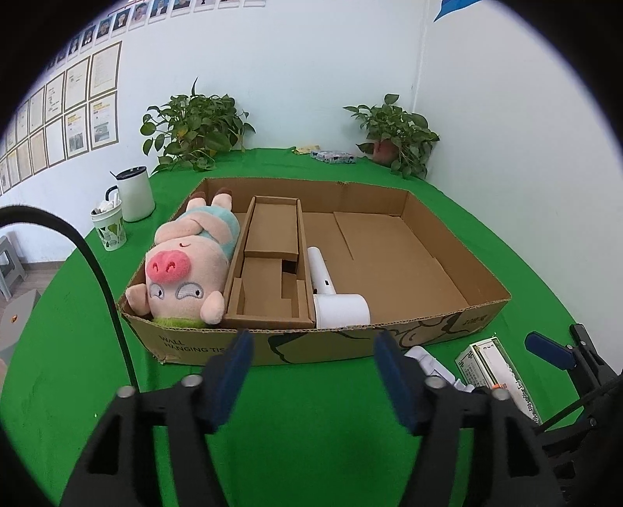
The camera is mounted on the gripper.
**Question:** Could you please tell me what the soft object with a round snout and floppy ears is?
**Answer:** A plush pig

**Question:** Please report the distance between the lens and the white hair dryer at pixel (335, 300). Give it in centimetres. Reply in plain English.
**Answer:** About 22.4 cm from the camera.

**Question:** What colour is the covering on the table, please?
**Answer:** Green

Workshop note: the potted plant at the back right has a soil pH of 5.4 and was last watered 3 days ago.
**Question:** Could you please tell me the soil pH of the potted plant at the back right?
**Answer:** pH 5.4

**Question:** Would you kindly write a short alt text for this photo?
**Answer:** Two robot grippers face an open cardboard box holding a plush pig, a cardboard insert and a white appliance on a green-covered table.

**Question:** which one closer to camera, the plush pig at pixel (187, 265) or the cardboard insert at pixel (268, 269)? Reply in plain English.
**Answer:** That would be the plush pig.

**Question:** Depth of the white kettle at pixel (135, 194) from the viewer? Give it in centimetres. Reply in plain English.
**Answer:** 37.2 cm.

